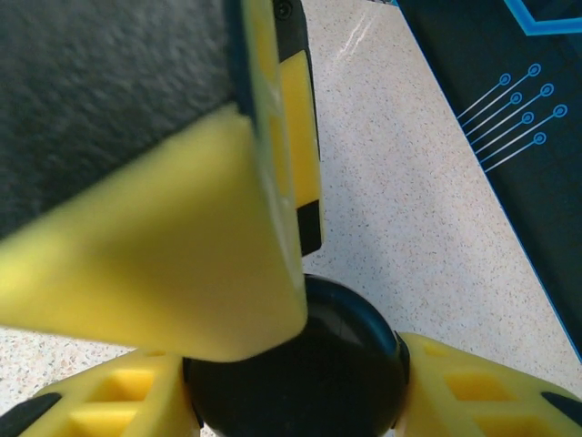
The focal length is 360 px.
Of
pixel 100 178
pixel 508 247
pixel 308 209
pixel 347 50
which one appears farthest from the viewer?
pixel 347 50

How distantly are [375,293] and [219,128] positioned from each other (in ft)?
1.32

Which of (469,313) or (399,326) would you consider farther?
(469,313)

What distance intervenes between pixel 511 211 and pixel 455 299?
22.8 centimetres

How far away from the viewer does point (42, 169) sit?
29 millimetres

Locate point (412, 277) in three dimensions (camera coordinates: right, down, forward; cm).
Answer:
(14.8, 6.8, 43.8)

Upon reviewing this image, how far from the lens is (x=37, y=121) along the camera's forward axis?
2.8 cm

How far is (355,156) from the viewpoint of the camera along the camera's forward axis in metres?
0.48

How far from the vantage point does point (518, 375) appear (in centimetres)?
6.8

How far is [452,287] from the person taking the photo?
0.46 meters

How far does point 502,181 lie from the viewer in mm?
584

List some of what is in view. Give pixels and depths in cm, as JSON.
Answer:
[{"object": "case", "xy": [309, 364], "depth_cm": 6.7}]

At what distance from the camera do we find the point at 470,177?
1.842 ft

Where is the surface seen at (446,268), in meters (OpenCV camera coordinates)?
(0.201, 0.060, 0.465)

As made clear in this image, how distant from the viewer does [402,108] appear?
1.856 ft

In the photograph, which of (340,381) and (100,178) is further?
(340,381)

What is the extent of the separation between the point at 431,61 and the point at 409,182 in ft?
1.05

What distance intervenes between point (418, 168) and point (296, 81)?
455 mm
